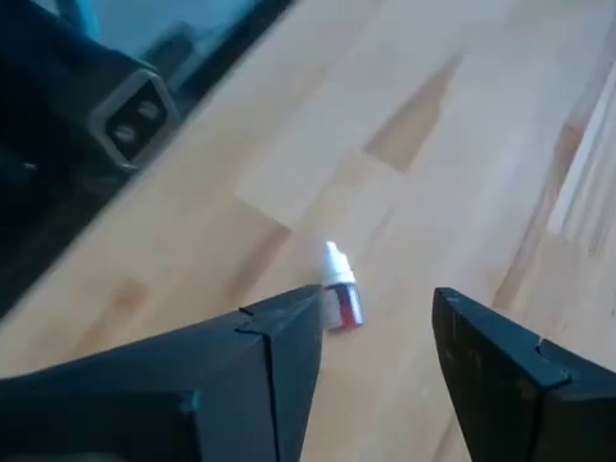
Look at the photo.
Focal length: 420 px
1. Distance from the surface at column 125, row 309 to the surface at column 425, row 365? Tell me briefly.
About 16.5 centimeters, straight-line.
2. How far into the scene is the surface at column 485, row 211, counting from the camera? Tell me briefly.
About 25.6 centimeters.
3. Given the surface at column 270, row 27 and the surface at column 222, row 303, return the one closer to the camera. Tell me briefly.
The surface at column 222, row 303.
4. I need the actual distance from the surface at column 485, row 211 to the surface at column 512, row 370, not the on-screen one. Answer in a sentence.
My estimate is 21.2 centimeters.
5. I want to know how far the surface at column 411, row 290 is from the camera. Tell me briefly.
Looks like 23.7 centimeters.
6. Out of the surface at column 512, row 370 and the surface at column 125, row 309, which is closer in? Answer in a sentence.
That would be the surface at column 512, row 370.
